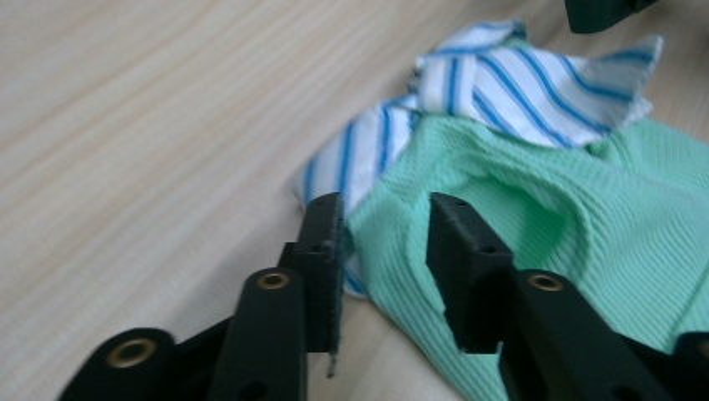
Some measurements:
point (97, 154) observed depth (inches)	5.7
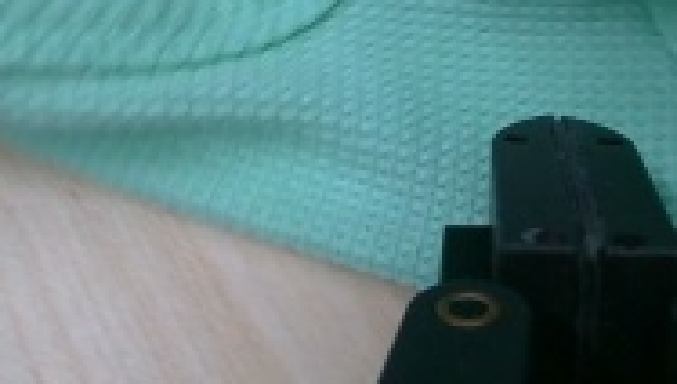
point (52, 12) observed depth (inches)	4.7
